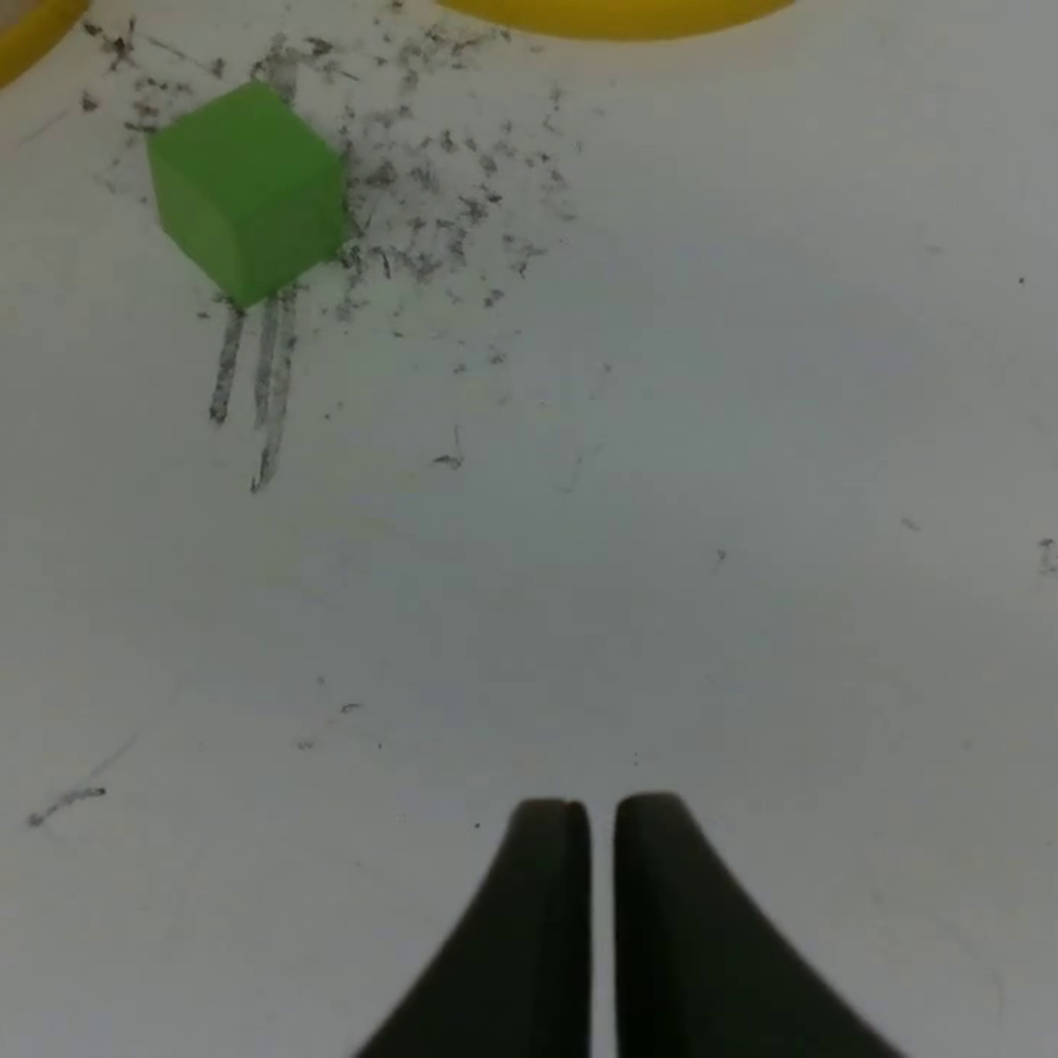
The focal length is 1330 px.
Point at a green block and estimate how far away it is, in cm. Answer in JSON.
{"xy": [249, 171], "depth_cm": 32.2}
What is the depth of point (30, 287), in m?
0.340
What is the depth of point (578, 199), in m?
0.378
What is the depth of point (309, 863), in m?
0.285
